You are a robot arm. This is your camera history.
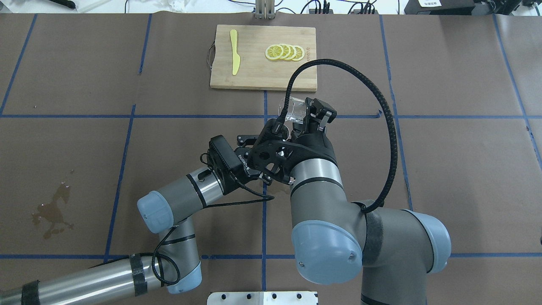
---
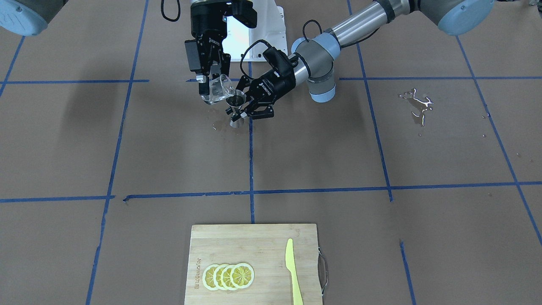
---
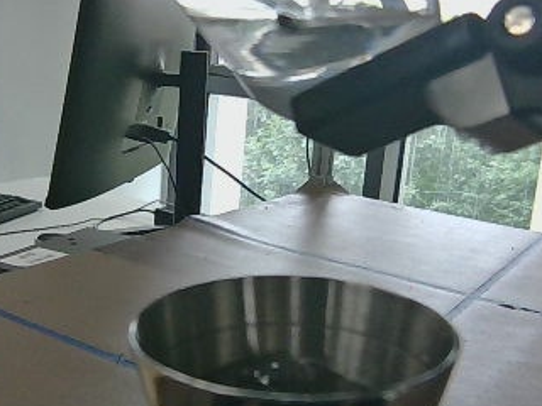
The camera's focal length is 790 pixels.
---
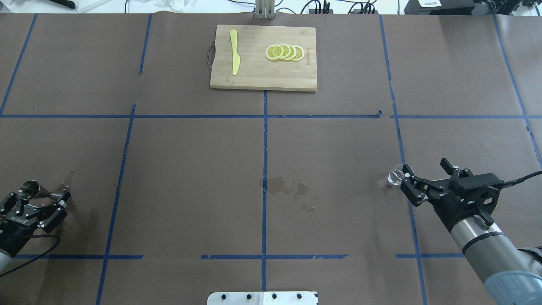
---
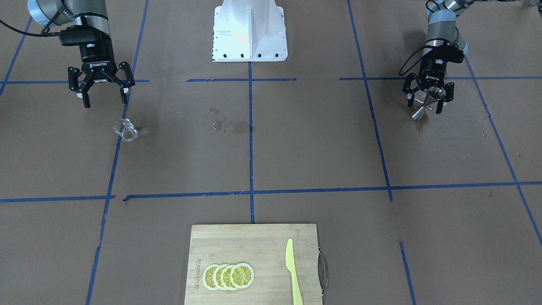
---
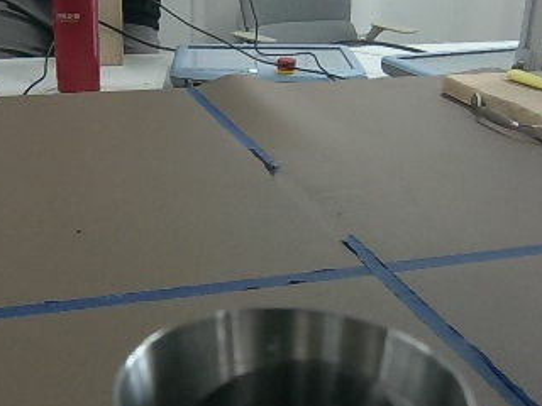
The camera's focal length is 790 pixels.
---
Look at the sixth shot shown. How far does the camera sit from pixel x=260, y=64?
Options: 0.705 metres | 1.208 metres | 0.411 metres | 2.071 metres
1.208 metres

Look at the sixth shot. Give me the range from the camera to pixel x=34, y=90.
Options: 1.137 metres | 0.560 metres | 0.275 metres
1.137 metres

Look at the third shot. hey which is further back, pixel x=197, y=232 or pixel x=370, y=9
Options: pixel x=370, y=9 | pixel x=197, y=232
pixel x=197, y=232

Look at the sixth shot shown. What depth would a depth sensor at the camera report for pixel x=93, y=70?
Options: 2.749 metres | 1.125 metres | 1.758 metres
1.125 metres

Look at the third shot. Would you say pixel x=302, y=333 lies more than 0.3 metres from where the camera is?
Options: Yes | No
No

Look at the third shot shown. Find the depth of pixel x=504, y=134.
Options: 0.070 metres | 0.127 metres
0.127 metres

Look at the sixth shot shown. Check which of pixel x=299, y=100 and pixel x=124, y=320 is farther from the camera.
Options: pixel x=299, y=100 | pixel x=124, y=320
pixel x=299, y=100

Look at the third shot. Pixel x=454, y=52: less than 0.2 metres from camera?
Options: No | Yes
Yes

